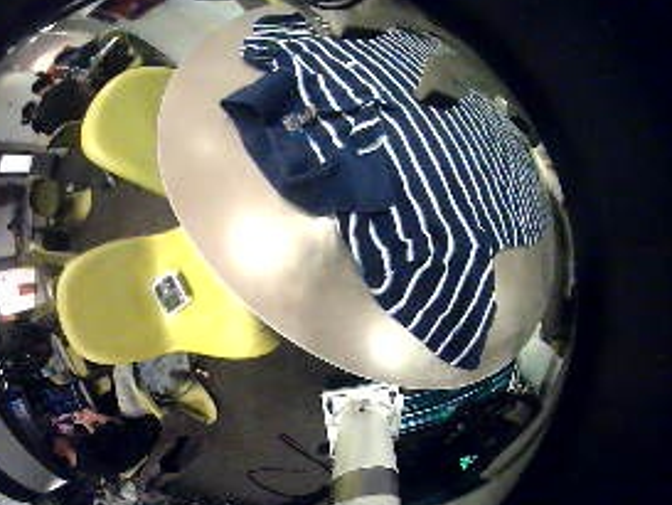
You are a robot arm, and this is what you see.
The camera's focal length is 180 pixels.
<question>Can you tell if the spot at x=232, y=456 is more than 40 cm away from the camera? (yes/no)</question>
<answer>Yes</answer>
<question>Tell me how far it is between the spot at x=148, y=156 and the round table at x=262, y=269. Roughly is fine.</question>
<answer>44 cm</answer>
